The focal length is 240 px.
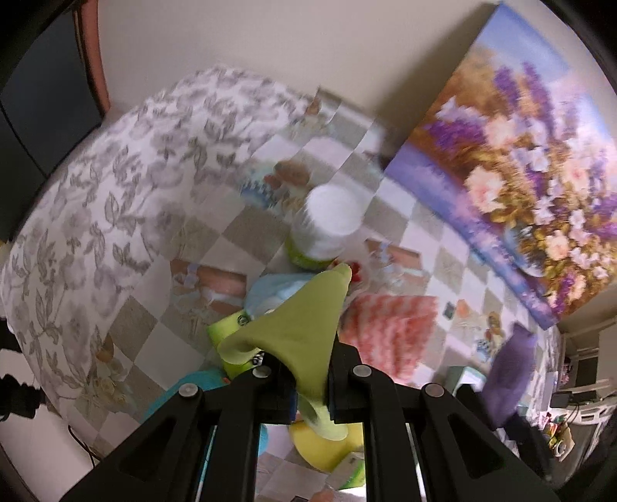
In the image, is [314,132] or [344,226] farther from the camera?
[314,132]

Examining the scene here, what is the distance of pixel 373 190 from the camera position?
1.101 ft

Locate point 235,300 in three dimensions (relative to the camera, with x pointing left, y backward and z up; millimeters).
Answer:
(77, -243, -37)

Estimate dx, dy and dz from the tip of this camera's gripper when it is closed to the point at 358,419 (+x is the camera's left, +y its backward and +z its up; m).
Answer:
(-0.017, 0.067, -0.015)

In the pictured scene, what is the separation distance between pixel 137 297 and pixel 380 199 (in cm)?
34.9

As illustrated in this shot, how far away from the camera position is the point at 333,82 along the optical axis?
1.165 ft

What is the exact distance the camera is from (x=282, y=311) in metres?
0.101

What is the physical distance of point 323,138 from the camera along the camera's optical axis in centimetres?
35.1

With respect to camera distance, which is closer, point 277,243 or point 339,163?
point 277,243

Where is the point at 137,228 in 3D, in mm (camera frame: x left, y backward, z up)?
(213, -237, 46)

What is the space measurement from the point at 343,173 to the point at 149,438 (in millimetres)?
359

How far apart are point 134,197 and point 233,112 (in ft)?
0.713

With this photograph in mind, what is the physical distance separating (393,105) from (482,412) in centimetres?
46.6

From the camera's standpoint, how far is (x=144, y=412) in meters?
0.175

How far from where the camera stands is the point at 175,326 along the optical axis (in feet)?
0.714

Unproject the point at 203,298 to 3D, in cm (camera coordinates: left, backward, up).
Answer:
(11.2, -23.5, -3.6)

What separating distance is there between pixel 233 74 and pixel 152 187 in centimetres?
33.7

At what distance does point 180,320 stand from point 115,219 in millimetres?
167

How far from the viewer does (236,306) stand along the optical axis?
241mm

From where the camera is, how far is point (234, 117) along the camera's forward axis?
1.076ft

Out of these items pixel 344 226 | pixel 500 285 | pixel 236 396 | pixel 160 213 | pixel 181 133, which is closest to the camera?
pixel 236 396

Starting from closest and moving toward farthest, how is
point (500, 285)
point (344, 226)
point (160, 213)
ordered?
point (344, 226) < point (160, 213) < point (500, 285)

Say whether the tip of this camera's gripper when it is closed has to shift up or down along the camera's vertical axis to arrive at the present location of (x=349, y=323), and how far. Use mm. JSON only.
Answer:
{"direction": "down", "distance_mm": 25}

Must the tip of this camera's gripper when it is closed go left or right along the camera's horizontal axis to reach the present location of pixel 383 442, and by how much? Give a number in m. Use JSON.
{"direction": "right", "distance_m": 0.019}

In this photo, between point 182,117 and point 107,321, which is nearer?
point 107,321

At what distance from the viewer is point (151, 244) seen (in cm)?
23.7

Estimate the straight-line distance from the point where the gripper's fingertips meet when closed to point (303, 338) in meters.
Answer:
0.045
